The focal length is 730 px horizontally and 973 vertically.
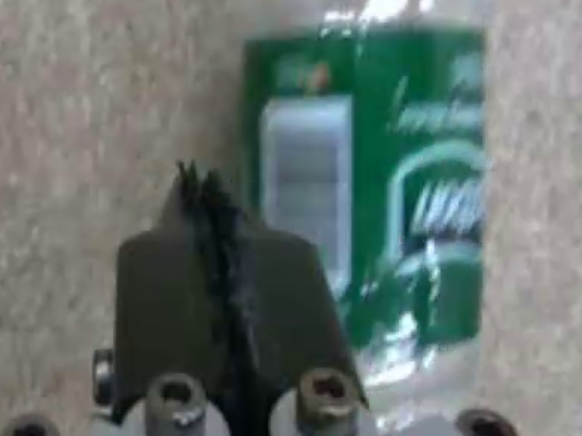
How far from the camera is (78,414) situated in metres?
0.172

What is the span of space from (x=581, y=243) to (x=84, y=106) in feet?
0.709

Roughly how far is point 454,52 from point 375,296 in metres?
0.046

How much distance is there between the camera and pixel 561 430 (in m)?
0.302

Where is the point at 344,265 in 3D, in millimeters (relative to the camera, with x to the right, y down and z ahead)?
(11, 8, 171)

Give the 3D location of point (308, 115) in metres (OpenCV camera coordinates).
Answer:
(0.003, -0.018, 0.173)

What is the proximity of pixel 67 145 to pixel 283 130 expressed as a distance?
0.053 meters

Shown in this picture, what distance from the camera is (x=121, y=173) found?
18.2 cm

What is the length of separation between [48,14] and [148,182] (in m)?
0.041

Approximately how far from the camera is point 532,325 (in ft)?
0.959

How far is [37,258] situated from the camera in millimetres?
167

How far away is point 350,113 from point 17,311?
0.085 metres

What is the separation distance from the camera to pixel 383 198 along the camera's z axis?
0.171 m

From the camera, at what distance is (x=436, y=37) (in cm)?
17.5

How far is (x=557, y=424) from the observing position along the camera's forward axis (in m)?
0.300

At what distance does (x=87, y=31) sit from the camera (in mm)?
176

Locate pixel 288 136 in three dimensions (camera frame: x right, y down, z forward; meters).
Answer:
(-0.002, -0.015, 0.176)

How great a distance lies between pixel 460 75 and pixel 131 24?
0.080m
